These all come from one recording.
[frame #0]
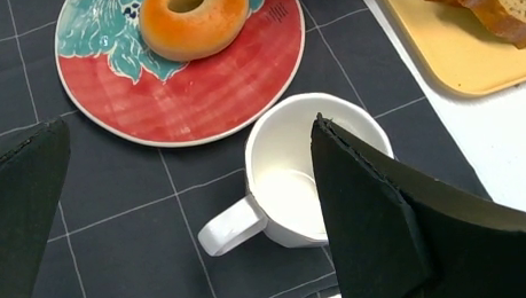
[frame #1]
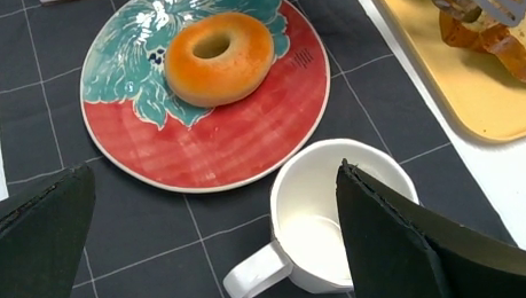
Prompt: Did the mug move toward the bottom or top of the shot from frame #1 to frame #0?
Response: top

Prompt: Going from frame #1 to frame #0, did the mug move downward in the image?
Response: no

